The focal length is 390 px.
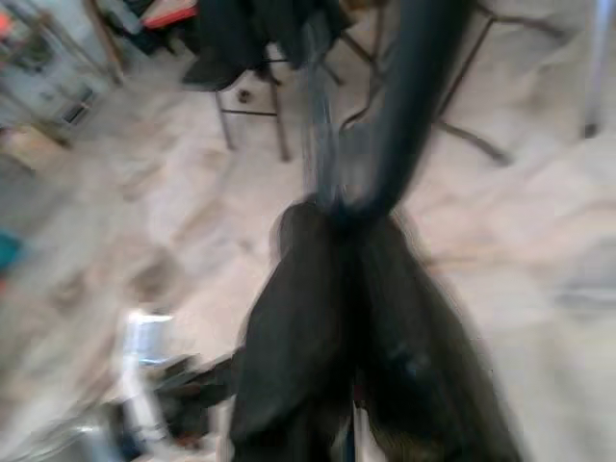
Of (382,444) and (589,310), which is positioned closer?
(382,444)

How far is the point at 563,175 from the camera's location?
3.023 feet

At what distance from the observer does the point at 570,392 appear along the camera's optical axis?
0.78 meters

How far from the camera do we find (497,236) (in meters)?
0.94

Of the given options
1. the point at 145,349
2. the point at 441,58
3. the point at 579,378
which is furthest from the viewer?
the point at 579,378

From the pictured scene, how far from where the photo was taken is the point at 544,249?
87.4 cm

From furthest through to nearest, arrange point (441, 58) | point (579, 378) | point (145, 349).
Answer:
point (579, 378)
point (145, 349)
point (441, 58)

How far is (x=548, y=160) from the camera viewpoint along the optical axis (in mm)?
957

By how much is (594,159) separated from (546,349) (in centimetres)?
45.9

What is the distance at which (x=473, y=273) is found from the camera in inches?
36.46

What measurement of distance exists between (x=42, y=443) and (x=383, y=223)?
0.33m

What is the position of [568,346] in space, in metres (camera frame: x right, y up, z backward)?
(0.537, -0.248, -0.798)

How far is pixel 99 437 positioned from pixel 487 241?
89.3 centimetres

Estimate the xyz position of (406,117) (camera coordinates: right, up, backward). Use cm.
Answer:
(1.7, 1.9, -6.8)

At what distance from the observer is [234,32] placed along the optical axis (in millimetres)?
892

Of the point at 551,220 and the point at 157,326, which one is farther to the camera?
the point at 551,220

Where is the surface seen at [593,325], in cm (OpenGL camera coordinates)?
(58.3, -20.4, -79.2)

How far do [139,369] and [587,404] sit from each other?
2.833 feet

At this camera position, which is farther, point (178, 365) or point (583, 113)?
point (583, 113)

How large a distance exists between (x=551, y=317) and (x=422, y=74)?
93.6 centimetres

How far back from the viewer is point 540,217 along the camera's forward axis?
0.91 m

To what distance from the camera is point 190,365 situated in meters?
0.33

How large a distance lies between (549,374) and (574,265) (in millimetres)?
240
